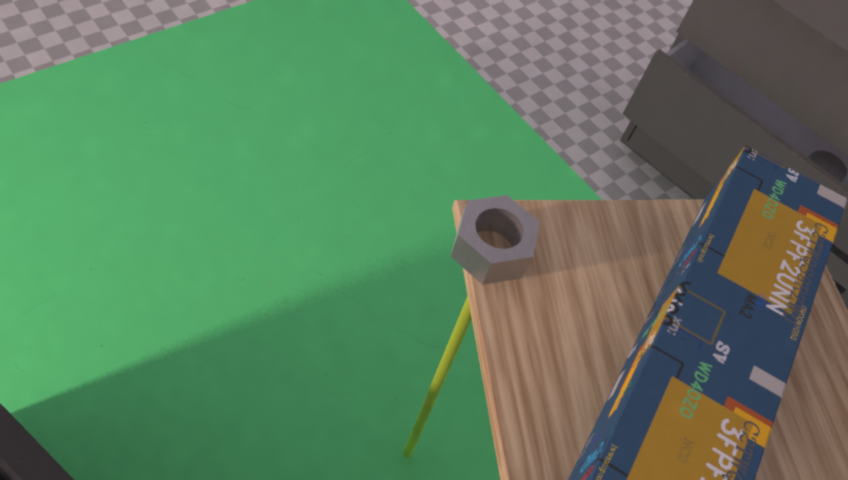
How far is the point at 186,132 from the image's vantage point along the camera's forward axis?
2.331ft

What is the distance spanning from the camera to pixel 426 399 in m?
0.494

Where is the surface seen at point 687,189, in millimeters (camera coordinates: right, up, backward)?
(527, 101, -1594)

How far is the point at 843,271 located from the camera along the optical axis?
128.7 centimetres

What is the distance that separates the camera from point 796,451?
0.315 meters

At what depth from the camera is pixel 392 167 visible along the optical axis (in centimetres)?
72.7

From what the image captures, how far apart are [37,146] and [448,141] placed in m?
0.361

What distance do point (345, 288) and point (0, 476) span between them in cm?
27.3

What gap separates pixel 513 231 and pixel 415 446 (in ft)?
0.881

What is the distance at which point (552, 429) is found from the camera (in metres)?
0.303

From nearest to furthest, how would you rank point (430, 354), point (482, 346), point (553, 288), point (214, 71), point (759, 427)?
point (759, 427), point (482, 346), point (553, 288), point (430, 354), point (214, 71)

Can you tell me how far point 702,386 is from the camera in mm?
276

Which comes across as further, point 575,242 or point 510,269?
point 575,242

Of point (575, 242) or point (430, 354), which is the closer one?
point (575, 242)

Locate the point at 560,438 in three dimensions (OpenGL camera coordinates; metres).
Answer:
(0.052, -0.075, -0.302)

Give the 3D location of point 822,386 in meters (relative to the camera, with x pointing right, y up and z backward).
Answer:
(0.167, -0.061, -0.334)

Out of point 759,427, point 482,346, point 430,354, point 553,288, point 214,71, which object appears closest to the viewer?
point 759,427

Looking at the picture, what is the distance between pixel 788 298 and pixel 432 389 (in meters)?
0.231

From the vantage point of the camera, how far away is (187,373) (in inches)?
23.03

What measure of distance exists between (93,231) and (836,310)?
1.746ft

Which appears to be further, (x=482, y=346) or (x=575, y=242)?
(x=575, y=242)

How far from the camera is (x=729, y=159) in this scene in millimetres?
1332

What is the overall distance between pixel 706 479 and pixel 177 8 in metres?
1.645
